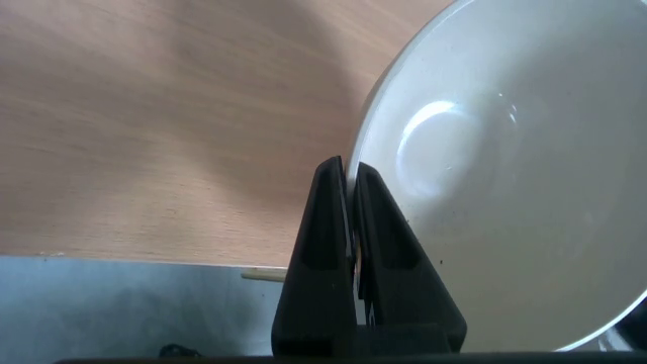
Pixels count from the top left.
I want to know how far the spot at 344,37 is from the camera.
0.238 metres
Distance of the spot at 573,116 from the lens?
0.148 metres
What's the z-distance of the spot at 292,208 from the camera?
0.180 metres
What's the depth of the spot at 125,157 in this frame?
0.137 metres
